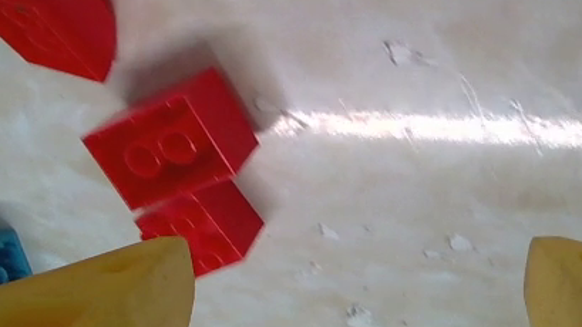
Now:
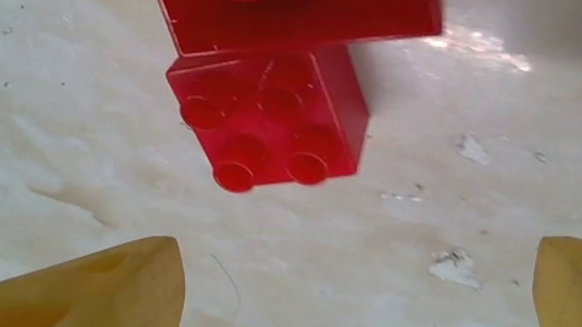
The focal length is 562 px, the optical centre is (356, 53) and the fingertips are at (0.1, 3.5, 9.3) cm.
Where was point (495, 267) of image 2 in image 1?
[385, 314]
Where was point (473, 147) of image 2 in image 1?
[328, 231]
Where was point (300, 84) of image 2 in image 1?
[193, 213]
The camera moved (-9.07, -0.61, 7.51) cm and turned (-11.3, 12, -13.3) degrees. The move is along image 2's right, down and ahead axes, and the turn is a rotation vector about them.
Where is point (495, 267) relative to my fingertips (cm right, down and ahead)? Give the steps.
Same point in image 1: (385, 314)
Lens distortion: small
With the camera's turn undone = (385, 314) rotated by (11.3, -12, 13.3) degrees = (223, 180)
Parallax in x = 223 − 495 = -272 px
Pixels from centre = 223 − 356 = -133 px
Depth = (focal length × move right − pixels from centre × move ahead) / parallax = (562 × (-9.07) − (-133) × 7.51) / (-272) = (-5097.34 − (-998.83)) / (-272) = -4098.51 / (-272) = 15.1 cm
Right of the camera = (x − centre x) × depth / focal length = (495 − 356) × 15.1 / 562 = 3.7 cm
Down from the camera = (y − centre y) × depth / focal length = (267 − 53) × 15.1 / 562 = 5.7 cm
Offset = (right, down, depth) − fingertips = (3.7, 5.7, 15.1) − (0.1, 3.5, 9.3) = (3.6, 2.2, 5.8) cm
Between the fingers? no
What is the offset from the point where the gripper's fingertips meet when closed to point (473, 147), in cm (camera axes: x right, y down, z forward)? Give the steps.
Same point in image 1: (328, 231)
Lens distortion: small
With the camera's turn undone = (328, 231) rotated by (11.3, -12, 13.3) degrees = (183, 95)
Parallax in x = 183 − 473 = -290 px
Pixels from centre = 183 − 356 = -173 px
Depth = (focal length × move right − pixels from centre × move ahead) / parallax = (562 × (-9.07) − (-173) × 7.51) / (-290) = (-5097.34 − (-1299.23)) / (-290) = -3798.11 / (-290) = 13.1 cm
Right of the camera = (x − centre x) × depth / focal length = (473 − 356) × 13.1 / 562 = 2.7 cm
Down from the camera = (y − centre y) × depth / focal length = (147 − 53) × 13.1 / 562 = 2.2 cm
Offset = (right, down, depth) − fingertips = (2.7, 2.2, 13.1) − (0.1, 3.5, 9.3) = (2.6, -1.3, 3.8) cm
Between the fingers? no
